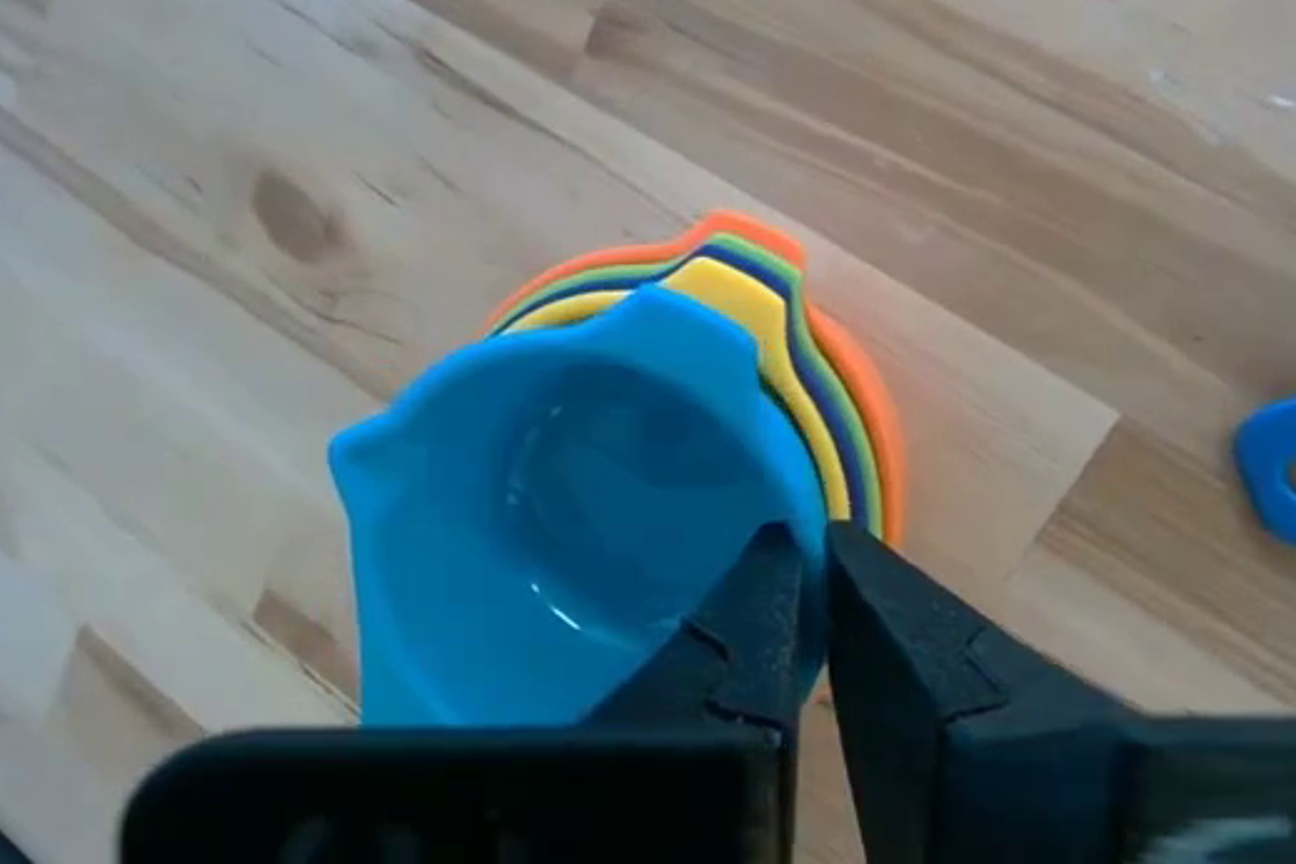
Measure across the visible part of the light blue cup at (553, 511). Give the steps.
True size ≈ 6.5 cm
Opposite edges: (353, 541), (815, 474)
Size in the image = √((815 - 353)² + (541 - 474)²) = 467 px
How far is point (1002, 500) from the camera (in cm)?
17.3
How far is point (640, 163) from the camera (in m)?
0.189
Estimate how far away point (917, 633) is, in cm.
7.2
